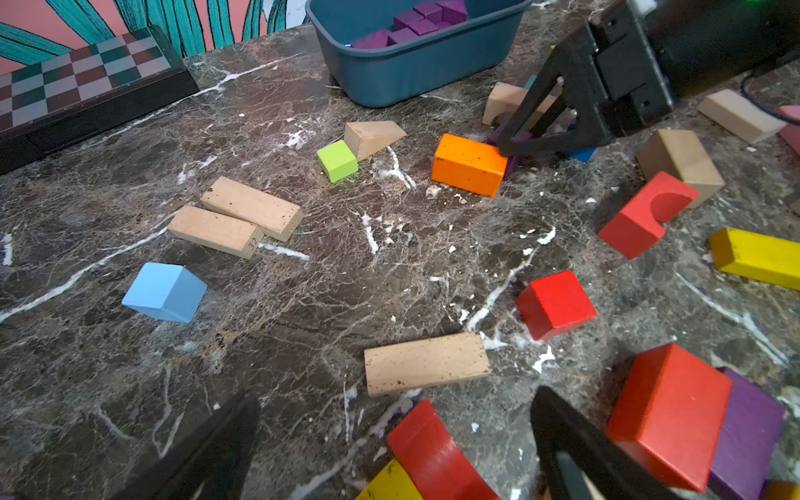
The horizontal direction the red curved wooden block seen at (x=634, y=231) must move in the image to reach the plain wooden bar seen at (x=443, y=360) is left.
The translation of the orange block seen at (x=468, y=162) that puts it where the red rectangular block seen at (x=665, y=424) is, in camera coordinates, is 72 mm right, 148 mm down and 97 mm back.
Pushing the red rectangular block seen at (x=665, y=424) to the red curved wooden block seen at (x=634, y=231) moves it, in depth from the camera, farther
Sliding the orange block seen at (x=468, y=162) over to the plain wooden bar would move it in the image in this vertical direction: down.
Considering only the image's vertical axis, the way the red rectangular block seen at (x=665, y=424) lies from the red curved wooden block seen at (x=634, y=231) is down.
